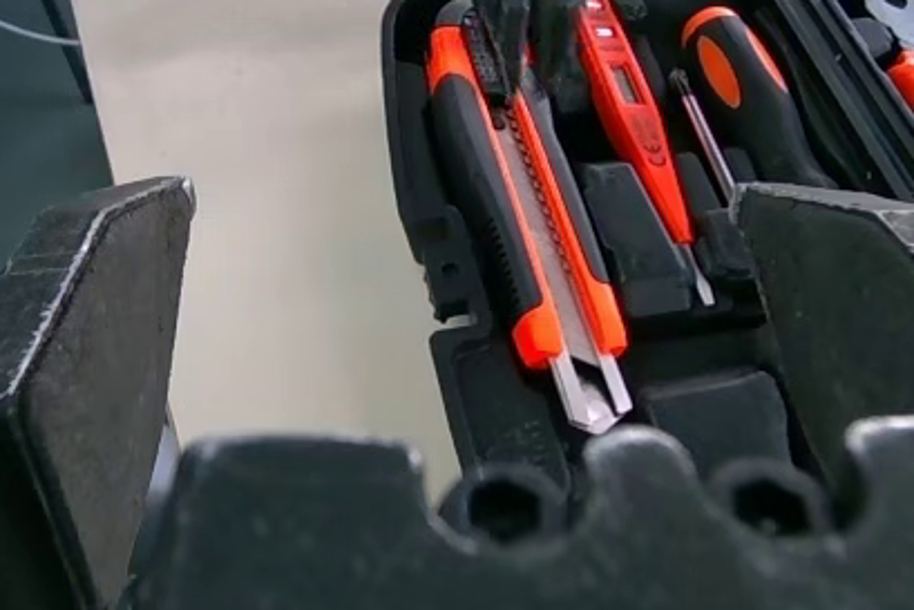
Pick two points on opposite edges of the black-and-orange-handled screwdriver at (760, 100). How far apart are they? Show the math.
Physical size: about 2.4 cm
Edges: (714, 124), (788, 87)
Size in pixels = sqrt((788 - 714)^2 + (124 - 87)^2) = 83 px
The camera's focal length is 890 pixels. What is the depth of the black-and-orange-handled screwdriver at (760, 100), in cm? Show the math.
Distance from the camera = focal length * physical size / size in pixels = 890 * 2.4 / 83 = 25.7 cm
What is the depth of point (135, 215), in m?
0.082
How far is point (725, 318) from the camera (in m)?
0.234
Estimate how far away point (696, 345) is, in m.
0.231
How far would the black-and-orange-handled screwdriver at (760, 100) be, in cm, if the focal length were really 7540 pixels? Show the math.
Distance from the camera = focal length * physical size / size in pixels = 7540 * 2.4 / 83 = 218.0 cm
